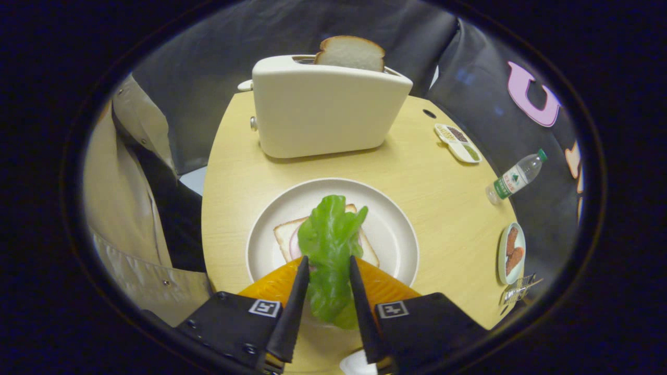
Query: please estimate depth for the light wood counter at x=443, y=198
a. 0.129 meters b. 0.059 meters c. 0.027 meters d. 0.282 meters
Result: d
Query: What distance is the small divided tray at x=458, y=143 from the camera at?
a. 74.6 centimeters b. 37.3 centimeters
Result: b
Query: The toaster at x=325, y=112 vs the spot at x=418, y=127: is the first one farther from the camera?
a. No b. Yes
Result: a
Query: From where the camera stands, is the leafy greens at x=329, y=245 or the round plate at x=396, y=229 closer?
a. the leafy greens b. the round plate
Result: a
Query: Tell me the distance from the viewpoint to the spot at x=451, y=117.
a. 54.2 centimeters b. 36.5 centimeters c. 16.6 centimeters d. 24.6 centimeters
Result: a
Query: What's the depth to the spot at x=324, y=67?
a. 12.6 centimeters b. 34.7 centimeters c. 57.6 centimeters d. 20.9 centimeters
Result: a
